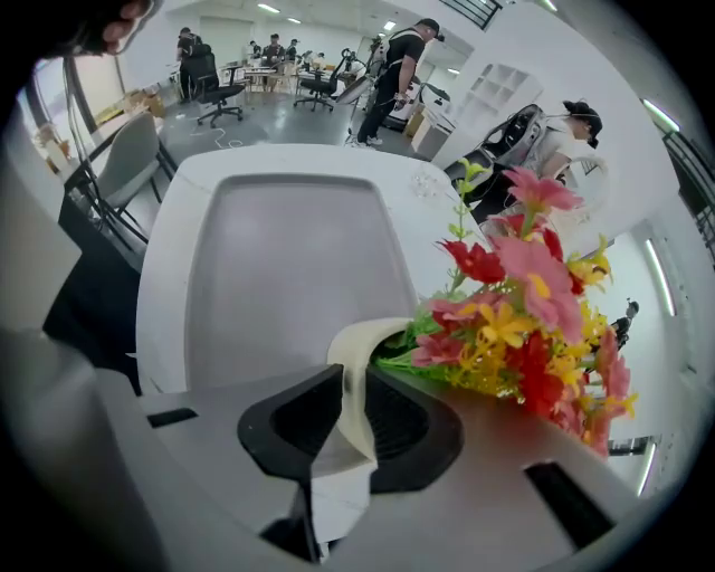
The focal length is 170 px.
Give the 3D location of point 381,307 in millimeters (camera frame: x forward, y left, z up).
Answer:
(203, -30, -31)

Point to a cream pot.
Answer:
(363, 359)

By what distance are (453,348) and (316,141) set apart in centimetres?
234.7

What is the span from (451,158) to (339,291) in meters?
2.56

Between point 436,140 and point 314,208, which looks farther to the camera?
point 436,140

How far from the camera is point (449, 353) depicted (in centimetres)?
7.2

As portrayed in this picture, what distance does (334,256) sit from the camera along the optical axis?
0.21m

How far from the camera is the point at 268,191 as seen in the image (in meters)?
0.23

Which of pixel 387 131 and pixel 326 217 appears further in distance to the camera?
pixel 387 131

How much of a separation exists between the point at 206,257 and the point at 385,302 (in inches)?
9.01

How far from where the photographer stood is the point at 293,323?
16.9cm

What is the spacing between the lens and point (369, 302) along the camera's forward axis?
203 mm

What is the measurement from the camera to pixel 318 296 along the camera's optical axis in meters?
0.19

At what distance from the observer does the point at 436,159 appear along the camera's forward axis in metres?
1.78

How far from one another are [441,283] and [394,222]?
0.14m

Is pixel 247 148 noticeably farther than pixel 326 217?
Yes

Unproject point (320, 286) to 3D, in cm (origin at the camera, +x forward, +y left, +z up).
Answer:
(19.3, 4.3, -0.5)

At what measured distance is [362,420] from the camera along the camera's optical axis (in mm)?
81
